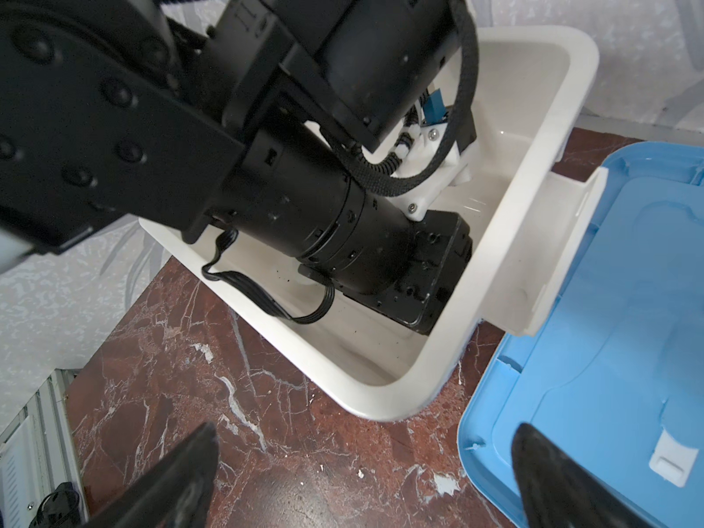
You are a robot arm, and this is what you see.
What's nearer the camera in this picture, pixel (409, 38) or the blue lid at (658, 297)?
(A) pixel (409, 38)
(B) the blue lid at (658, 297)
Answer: A
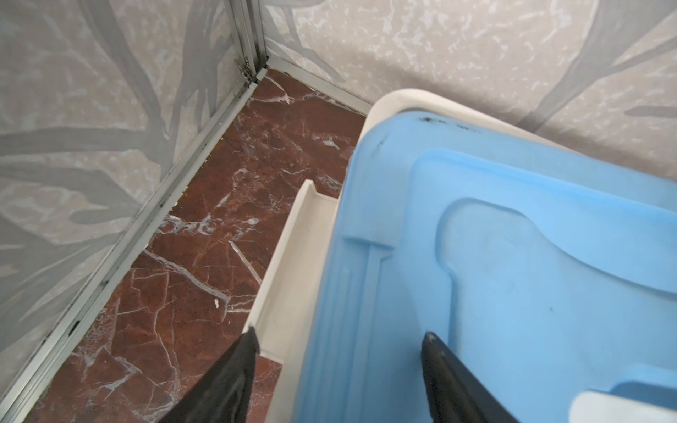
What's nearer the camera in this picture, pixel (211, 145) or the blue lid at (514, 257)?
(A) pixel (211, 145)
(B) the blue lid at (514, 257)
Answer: B
